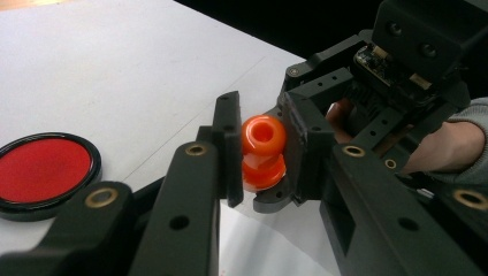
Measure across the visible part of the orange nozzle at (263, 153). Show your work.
Actual span: about 3.1 cm
Opposite edges: (263, 115), (263, 189)
Span in the image = 189 - 115 = 74 px
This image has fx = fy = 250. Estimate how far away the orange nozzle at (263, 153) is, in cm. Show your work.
Distance from the camera = focal length * actual span / span in the image = 250 * 3.1 / 74 = 10.5 cm
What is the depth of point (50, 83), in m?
0.248
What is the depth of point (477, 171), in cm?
19.3
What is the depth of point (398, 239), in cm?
4.6
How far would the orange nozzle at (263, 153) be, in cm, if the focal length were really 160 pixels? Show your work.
Distance from the camera = focal length * actual span / span in the image = 160 * 3.1 / 74 = 6.7 cm
